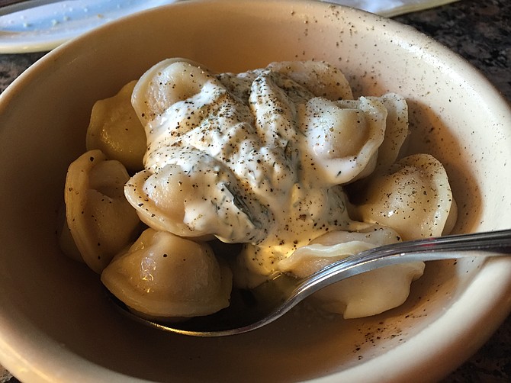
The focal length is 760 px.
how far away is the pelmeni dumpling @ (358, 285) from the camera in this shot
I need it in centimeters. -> Estimated at 21.2 cm.
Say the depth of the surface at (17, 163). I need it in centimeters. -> The surface at (17, 163) sits about 21.8 cm away.
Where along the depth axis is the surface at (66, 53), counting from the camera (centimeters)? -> Estimated at 24.0 cm.
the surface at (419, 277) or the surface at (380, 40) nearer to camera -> It looks like the surface at (419, 277) is nearer.
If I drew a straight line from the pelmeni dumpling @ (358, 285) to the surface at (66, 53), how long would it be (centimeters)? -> My estimate is 11.6 cm.
